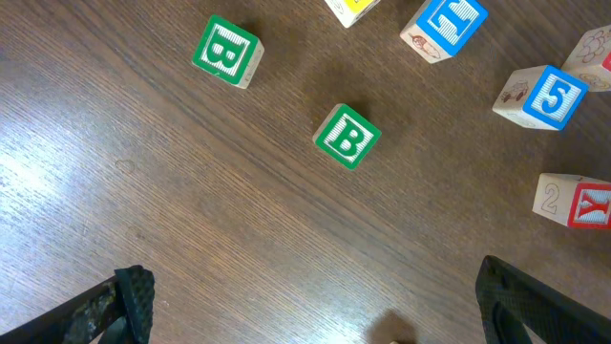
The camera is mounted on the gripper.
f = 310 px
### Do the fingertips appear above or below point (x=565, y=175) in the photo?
Below

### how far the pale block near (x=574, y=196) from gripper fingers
20.3 cm

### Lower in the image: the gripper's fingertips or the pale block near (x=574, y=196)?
The gripper's fingertips

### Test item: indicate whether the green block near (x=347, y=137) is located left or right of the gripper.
Right

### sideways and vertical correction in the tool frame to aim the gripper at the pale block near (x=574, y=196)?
17.4 cm right / 2.8 cm down

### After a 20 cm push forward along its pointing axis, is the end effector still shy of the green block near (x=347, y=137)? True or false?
False

